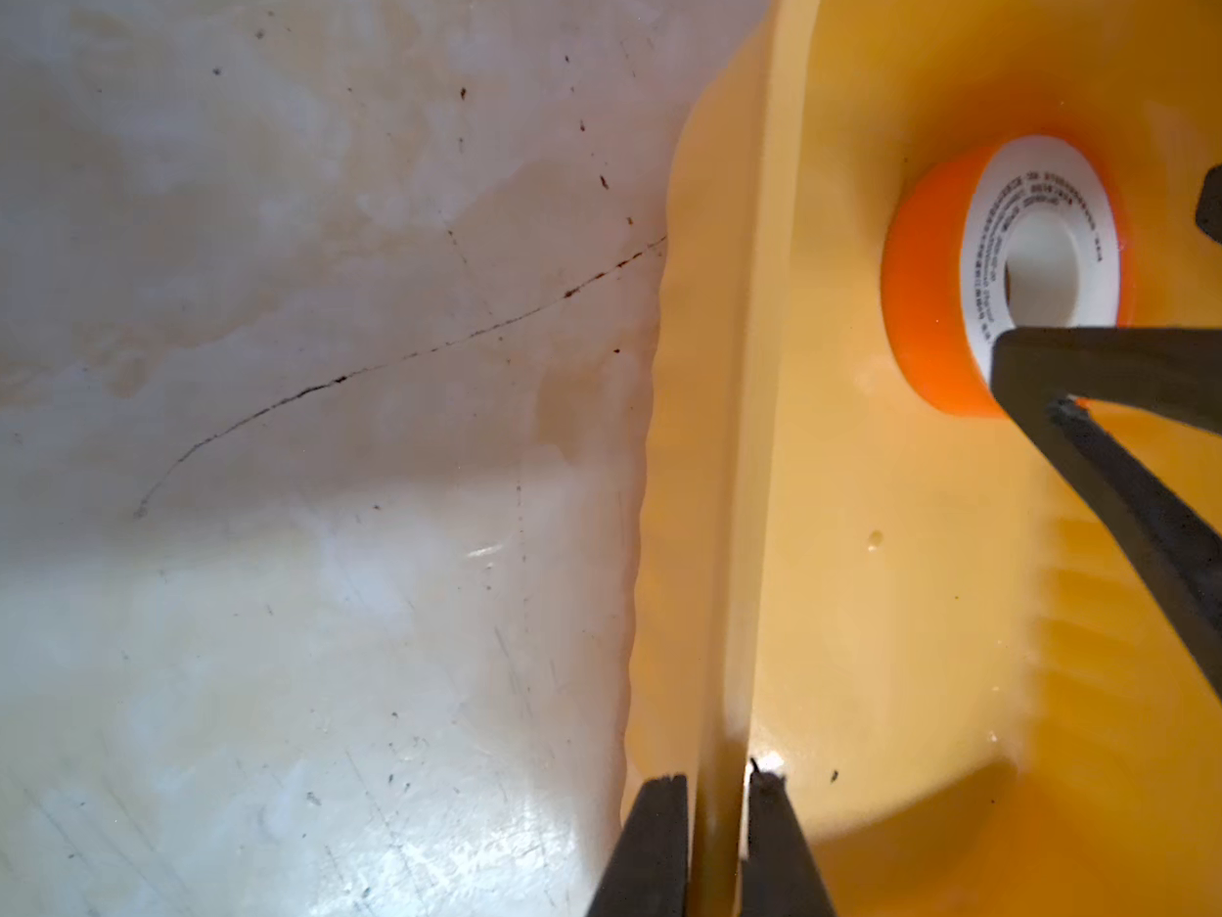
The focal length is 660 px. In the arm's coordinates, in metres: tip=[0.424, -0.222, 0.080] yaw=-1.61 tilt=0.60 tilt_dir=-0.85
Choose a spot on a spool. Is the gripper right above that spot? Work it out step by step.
Spool: at (1006, 233)
Spot straight below the gripper: (702, 821)
Gap right in the picture ≈ 0.101 m
Gap up in the picture ≈ 0.095 m
Picture right, in the arm's axes = (cos(yaw), sin(yaw)) = (cos(-1.61), sin(-1.61)) = (-0.039, -0.999)
Picture up, in the arm's axes = (-sin(yaw), cos(yaw)) = (0.999, -0.039)
Move = gap right × picture right + gap up × picture up = 0.101 × (-0.039, -0.999) + 0.095 × (0.999, -0.039) = (0.091, -0.105) m
Goal = tip + move = (0.424, -0.222) + (0.091, -0.105) = (0.515, -0.327) m
Distance to move = √(0.091² + (-0.105)²) = 0.139 m
Lined up (within 0.02 m)? 0.139 ≥ 0.02, so no
